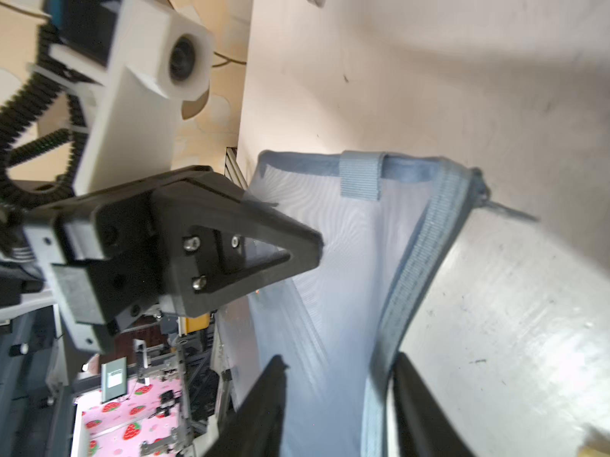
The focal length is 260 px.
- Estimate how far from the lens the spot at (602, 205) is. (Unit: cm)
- roughly 9.4 centimeters
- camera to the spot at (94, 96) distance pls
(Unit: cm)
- roughly 13.6 centimeters
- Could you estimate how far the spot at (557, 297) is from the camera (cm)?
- roughly 11.0 centimeters
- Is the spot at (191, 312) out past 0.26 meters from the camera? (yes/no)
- no
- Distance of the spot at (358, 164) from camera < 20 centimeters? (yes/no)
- yes
